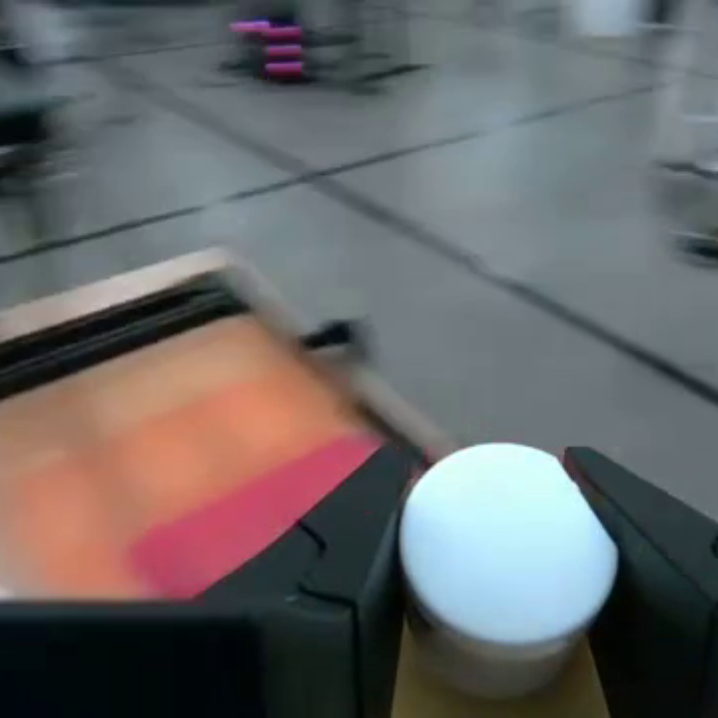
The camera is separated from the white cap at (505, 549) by 8 centimetres.
